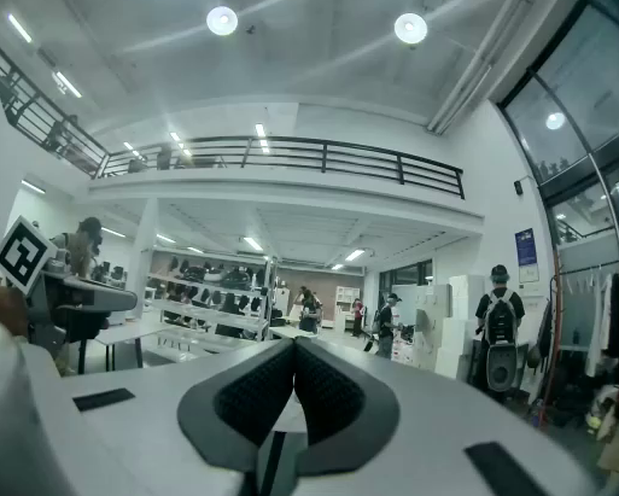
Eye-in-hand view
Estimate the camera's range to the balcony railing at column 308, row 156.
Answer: 9.2 feet
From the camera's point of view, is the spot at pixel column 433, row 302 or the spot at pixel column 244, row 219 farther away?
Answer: the spot at pixel column 244, row 219
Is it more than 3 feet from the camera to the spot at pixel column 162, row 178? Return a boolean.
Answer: true
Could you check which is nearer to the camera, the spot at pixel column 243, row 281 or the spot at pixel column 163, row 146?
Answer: the spot at pixel column 243, row 281
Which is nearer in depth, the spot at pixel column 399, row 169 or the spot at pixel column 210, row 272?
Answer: the spot at pixel column 210, row 272
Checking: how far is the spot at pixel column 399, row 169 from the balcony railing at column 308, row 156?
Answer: 5.1 feet
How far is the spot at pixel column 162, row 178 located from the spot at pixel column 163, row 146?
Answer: 4.1 feet
